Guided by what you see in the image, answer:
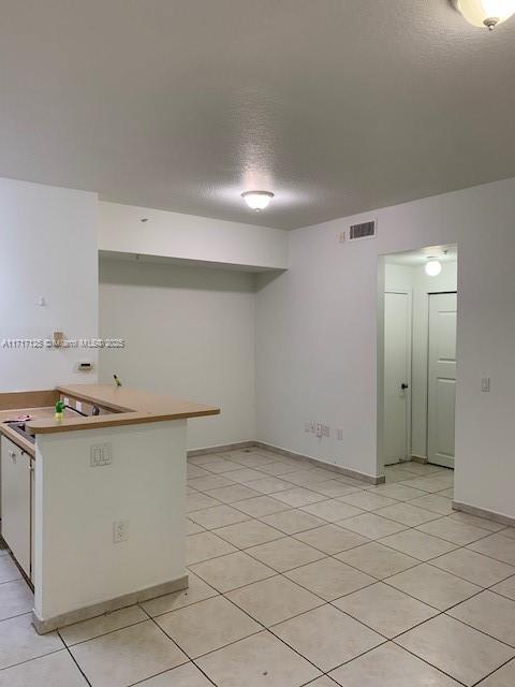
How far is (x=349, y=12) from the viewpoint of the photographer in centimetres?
192

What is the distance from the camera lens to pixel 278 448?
640cm

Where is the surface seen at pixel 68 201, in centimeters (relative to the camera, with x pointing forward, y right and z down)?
(439, -160, -120)

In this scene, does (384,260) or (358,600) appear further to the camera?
(384,260)

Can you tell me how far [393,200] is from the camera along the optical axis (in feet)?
15.4

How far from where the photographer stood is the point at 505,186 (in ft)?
13.1

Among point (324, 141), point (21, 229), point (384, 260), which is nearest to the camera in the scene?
point (324, 141)

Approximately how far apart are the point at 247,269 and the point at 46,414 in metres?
3.07

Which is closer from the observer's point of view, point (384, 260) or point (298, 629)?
point (298, 629)

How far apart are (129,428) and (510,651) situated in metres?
2.16

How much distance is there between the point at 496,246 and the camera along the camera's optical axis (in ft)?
13.4

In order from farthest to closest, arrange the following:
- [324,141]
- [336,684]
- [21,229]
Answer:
[21,229] → [324,141] → [336,684]

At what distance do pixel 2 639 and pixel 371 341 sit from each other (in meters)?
3.81

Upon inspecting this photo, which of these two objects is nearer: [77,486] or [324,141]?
[77,486]

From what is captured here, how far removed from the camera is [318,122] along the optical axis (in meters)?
2.95

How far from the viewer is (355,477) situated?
17.5 ft

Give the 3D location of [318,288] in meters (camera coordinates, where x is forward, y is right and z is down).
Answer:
(5.75, 0.67, -0.61)

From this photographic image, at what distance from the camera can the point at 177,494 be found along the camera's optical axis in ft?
9.84

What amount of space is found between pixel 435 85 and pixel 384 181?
5.33ft

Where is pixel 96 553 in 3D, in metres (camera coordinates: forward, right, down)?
(2.72, -0.84, 1.10)

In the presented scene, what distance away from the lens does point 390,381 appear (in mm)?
5961

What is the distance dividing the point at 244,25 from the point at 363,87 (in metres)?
0.76

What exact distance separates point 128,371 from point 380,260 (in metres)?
2.92
